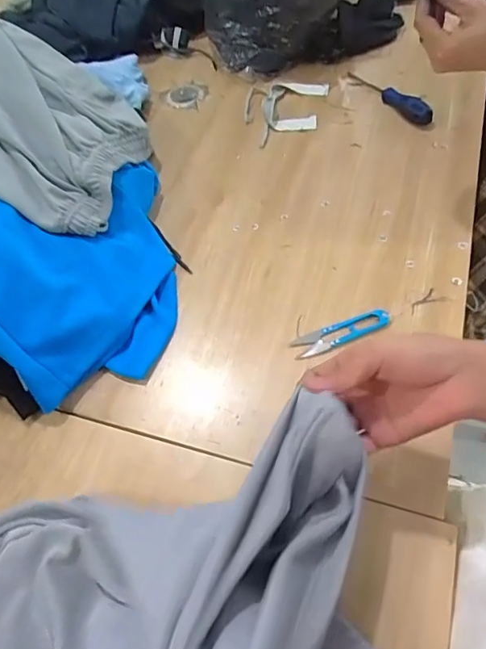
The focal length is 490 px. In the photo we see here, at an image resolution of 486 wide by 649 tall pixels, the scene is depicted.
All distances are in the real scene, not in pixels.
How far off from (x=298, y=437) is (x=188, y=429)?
19.1 centimetres

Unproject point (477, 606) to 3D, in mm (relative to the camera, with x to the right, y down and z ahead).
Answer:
(187, 225, 399)

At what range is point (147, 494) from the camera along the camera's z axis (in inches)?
19.96

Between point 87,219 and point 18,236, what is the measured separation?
8.4 cm

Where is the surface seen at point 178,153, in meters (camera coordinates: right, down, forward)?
(-0.104, -0.275, 0.794)

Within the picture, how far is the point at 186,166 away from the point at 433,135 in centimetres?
39.2

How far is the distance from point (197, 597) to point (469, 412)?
0.818 ft

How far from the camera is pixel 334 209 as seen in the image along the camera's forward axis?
71.3 centimetres

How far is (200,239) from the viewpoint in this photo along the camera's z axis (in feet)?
2.280

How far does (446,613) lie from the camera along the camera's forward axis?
43.5 cm

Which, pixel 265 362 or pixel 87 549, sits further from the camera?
pixel 265 362

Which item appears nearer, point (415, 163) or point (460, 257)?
point (460, 257)

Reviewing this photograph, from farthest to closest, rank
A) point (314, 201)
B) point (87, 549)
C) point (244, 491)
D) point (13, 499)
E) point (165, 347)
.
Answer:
point (314, 201) → point (165, 347) → point (13, 499) → point (87, 549) → point (244, 491)

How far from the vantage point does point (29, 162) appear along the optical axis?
62.4 cm

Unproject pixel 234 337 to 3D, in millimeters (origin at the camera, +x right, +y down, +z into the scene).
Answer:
(-10, 16, 604)

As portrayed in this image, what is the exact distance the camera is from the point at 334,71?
0.895 m

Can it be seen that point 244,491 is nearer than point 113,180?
Yes

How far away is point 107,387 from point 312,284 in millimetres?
282

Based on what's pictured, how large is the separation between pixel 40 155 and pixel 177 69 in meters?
0.457

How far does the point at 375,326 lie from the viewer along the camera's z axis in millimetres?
587

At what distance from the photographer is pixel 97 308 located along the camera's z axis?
0.584 m

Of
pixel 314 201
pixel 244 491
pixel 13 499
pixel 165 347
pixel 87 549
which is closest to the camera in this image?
pixel 244 491

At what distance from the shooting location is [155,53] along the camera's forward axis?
0.971 m
